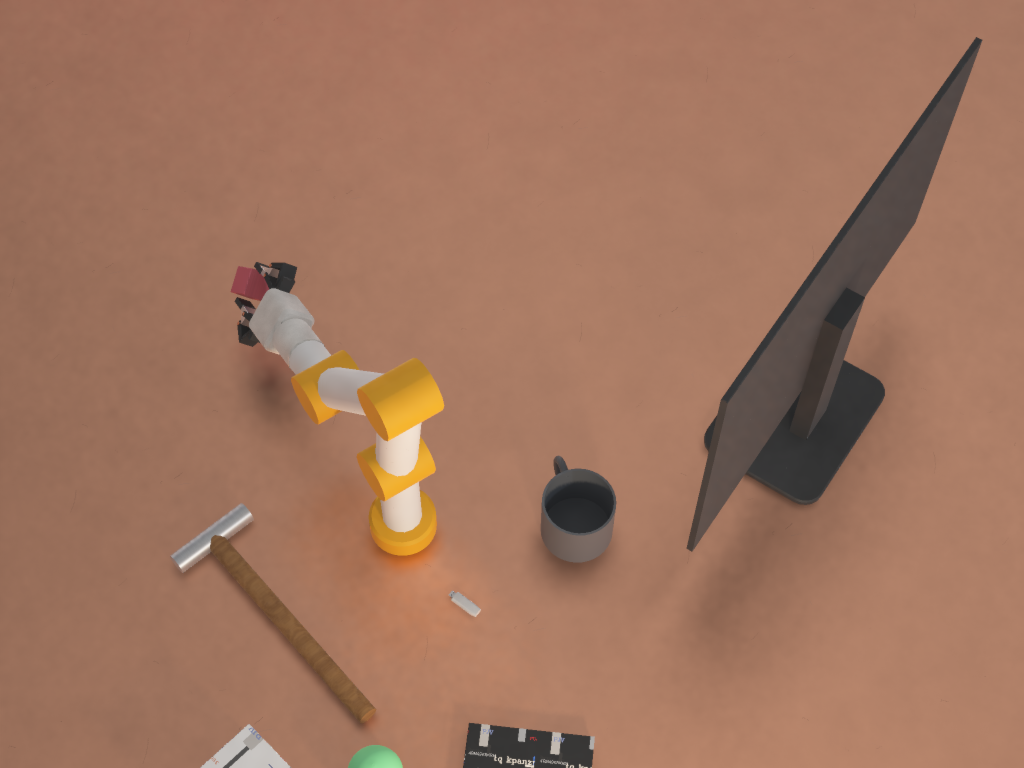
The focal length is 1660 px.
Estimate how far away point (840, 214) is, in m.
2.35
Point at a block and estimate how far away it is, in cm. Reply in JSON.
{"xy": [249, 283], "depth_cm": 215.0}
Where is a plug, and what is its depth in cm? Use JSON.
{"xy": [464, 603], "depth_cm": 203.9}
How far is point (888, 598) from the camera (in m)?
2.05
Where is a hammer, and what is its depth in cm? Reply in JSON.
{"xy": [270, 604], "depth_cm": 201.8}
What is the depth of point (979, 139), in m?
2.42
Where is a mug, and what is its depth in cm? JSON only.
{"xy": [577, 513], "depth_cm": 210.6}
